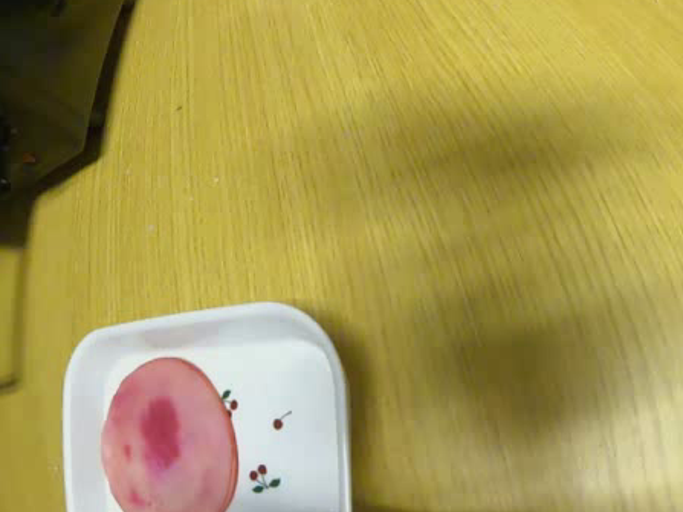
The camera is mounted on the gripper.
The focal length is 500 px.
The z-distance from the camera to pixel (394, 23) is 23.5 cm.
The distance between the lens and the white plate located at (295, 372) is 17.8 cm.
In the depth comparison of pixel (152, 315) and the food located at (170, 448), the closer one is the food located at (170, 448).
Of the wooden table located at (587, 265) and pixel (14, 54), the one in front from the camera's view is the wooden table located at (587, 265).
